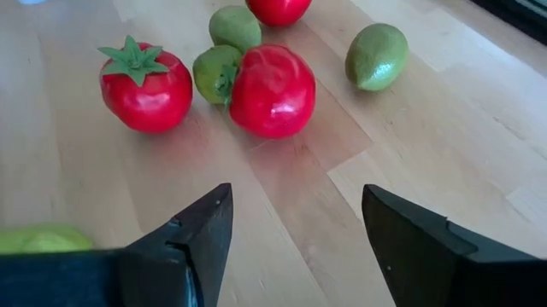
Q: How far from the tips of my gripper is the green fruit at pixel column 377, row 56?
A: Roughly 6.4 in.
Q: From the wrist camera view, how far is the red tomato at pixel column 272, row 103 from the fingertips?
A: Roughly 3.7 in.
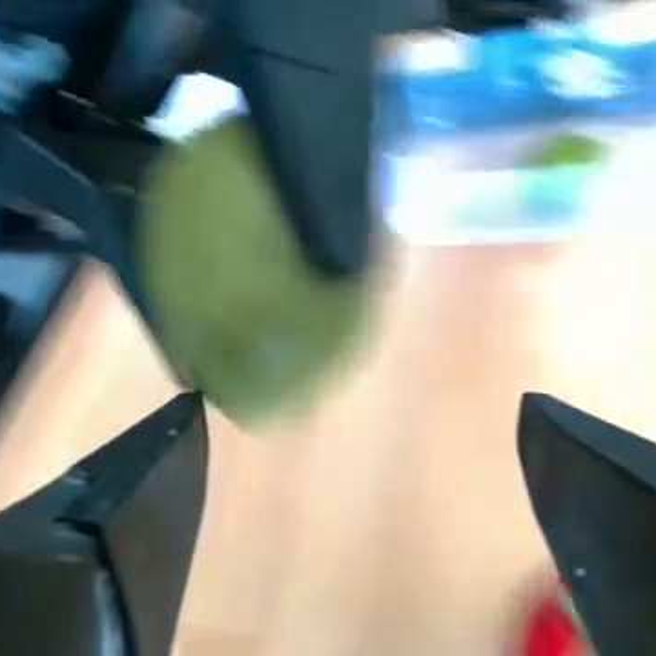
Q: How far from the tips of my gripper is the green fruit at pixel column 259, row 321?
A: Roughly 1.1 in.
